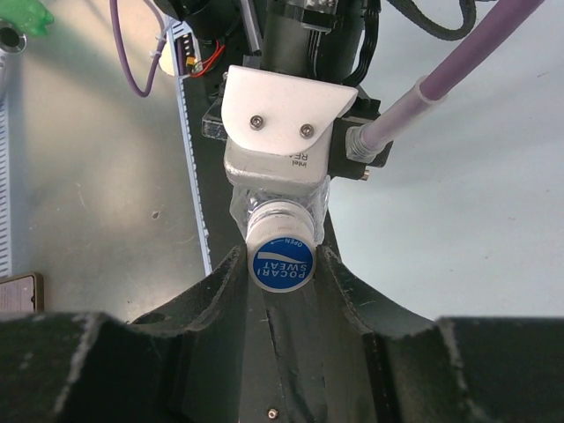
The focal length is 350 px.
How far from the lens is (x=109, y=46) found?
544 mm

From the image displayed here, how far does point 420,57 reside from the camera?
0.373 metres

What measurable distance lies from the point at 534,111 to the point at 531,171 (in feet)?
0.196

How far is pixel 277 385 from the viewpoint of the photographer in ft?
1.191

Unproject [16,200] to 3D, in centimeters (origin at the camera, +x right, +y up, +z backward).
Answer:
(-43.8, 2.1, -55.2)

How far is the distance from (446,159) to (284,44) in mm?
233

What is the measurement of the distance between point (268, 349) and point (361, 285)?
0.304 m

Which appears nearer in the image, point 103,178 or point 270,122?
point 270,122

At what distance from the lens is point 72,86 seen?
0.558 m

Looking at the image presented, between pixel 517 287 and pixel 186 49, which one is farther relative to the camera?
pixel 186 49

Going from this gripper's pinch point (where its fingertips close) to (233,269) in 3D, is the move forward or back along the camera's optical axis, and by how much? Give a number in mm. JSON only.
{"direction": "back", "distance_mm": 39}

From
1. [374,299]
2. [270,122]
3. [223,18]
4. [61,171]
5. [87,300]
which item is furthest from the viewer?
[61,171]

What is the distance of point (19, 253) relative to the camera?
528 millimetres

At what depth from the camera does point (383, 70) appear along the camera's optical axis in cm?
38.5

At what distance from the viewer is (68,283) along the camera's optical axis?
1.593ft

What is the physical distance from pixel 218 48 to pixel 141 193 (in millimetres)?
219

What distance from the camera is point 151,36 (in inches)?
20.37

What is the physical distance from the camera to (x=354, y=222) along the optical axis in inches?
14.53

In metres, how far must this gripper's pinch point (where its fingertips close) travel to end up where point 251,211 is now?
0.028

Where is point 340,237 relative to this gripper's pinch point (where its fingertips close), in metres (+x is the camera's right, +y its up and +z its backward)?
(0.060, -0.009, -0.222)

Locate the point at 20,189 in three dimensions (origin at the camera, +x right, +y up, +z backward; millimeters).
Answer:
(-432, 39, -554)

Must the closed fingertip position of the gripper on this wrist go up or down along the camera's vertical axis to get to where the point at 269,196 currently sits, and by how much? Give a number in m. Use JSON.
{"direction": "up", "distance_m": 0.025}

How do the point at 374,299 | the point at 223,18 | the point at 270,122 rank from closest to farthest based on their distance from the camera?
the point at 374,299, the point at 270,122, the point at 223,18

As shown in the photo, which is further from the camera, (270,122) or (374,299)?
(270,122)

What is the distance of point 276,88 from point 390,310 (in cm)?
9.5

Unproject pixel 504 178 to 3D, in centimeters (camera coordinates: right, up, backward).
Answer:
(21.0, 3.4, -32.7)

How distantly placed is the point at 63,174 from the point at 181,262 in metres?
0.265
